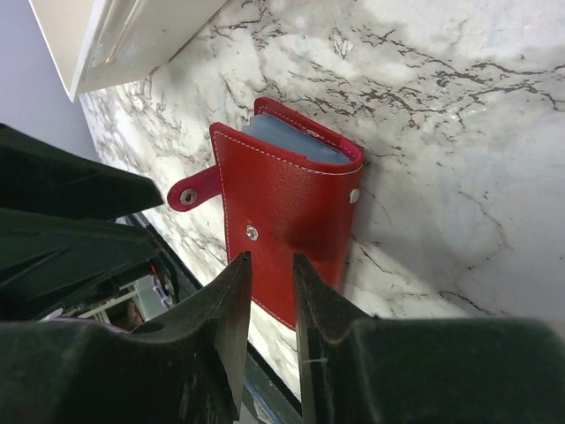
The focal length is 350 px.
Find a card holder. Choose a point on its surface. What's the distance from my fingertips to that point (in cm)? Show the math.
Where the fingertips would meet: at (271, 260), depth ≈ 14.9 cm
Card holder: at (289, 202), depth ≈ 14.4 cm
Forward = object depth - fingertip depth = 14.4 - 14.9 = -0.5 cm
Right of the fingertips ≈ 0.7 cm
Down from the fingertips ≈ -2.4 cm
Straight-line distance = sqrt(forward^2 + right^2 + down^2) = sqrt((-0.5)^2 + 0.7^2 + (-2.4)^2) = 2.5 cm
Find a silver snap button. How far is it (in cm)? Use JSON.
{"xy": [252, 233], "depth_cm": 17.6}
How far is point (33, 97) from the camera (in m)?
0.604
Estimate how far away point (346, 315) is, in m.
0.079
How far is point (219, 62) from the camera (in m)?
0.198
